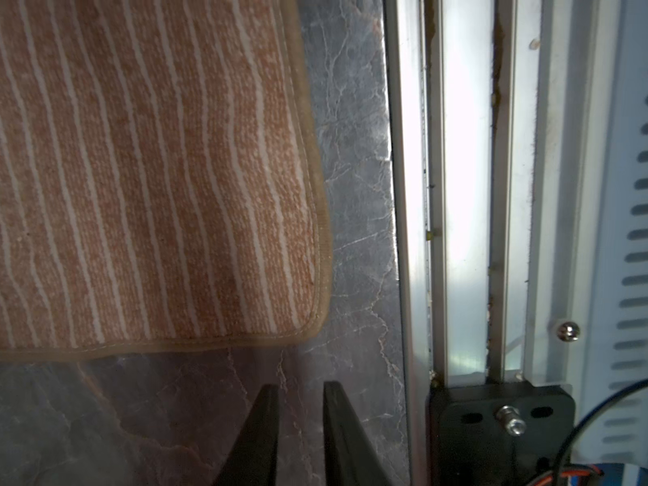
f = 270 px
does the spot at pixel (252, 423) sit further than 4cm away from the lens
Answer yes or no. yes
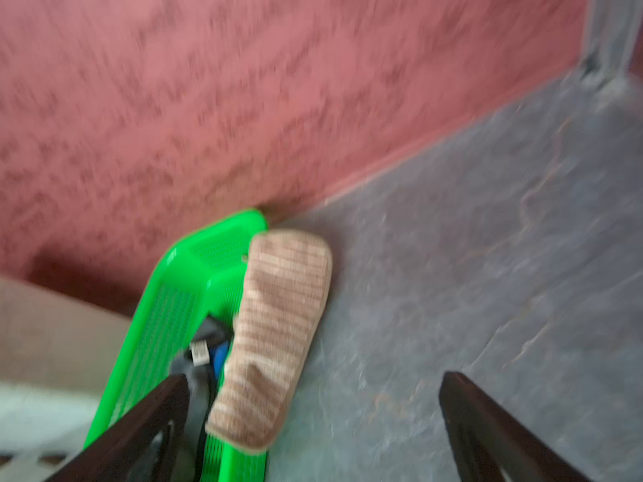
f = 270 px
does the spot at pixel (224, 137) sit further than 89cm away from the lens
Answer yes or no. no
